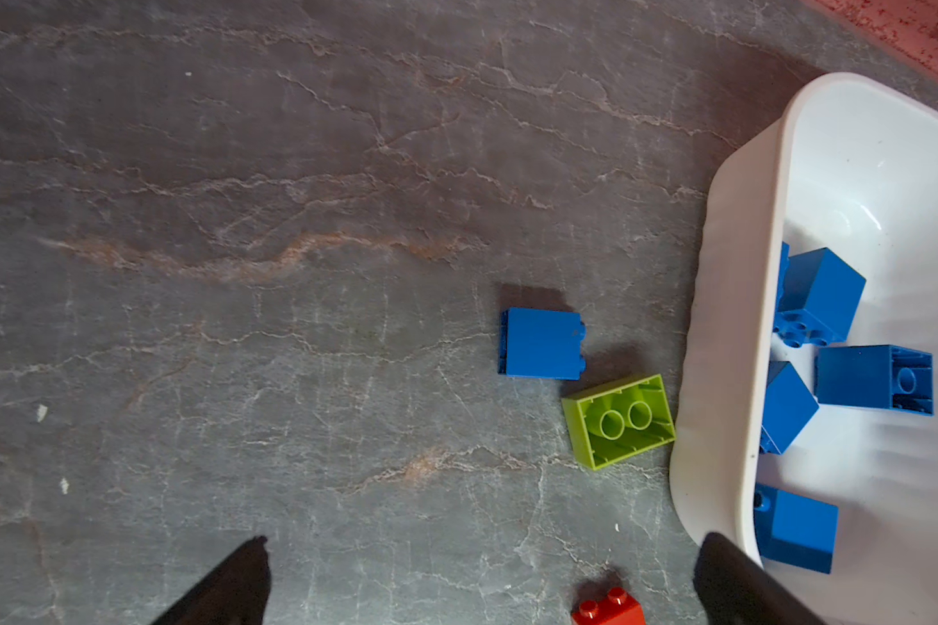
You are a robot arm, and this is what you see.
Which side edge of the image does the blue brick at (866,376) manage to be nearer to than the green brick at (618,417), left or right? Right
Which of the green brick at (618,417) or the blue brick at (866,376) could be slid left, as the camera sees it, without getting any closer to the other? The green brick
